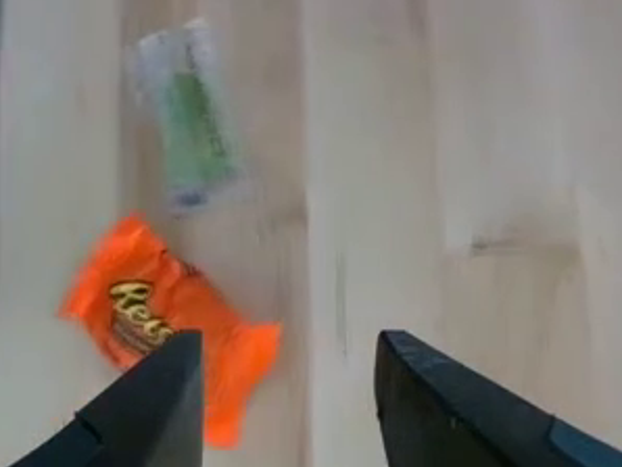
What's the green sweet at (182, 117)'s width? approx. 27 millimeters
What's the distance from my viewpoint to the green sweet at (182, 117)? approx. 262 millimeters
